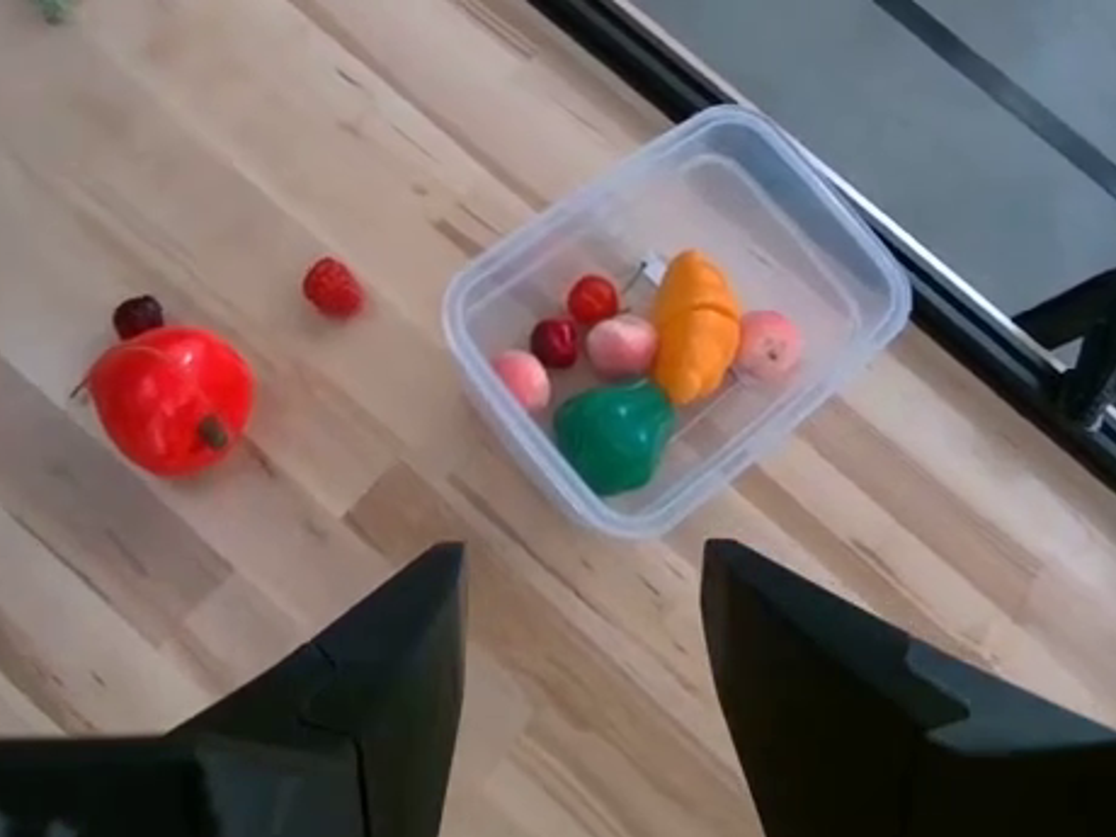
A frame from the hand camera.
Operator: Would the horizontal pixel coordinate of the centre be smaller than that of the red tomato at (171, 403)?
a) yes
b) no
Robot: b
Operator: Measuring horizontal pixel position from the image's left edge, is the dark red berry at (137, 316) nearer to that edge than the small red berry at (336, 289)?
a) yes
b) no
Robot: a
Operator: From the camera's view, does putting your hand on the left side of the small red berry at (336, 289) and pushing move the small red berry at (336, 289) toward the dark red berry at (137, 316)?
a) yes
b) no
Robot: b
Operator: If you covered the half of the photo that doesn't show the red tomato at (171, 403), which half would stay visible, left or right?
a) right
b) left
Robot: b
